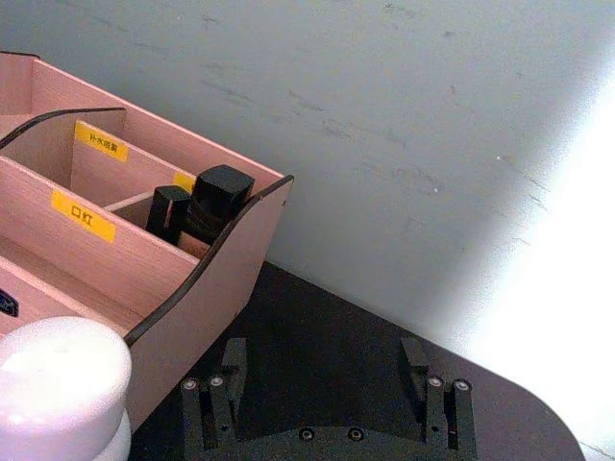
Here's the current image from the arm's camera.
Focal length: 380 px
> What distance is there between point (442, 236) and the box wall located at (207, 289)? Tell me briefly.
Close to 260 millimetres.
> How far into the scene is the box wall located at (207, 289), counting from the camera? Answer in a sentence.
The camera is 233 millimetres from the box wall located at (207, 289).
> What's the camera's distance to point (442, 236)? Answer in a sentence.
Its depth is about 393 millimetres.
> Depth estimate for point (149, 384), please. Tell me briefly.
214 millimetres.
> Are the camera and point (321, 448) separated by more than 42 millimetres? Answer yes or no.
yes
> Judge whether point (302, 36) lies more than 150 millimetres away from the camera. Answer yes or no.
yes
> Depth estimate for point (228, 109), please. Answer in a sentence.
I'd say 410 millimetres.
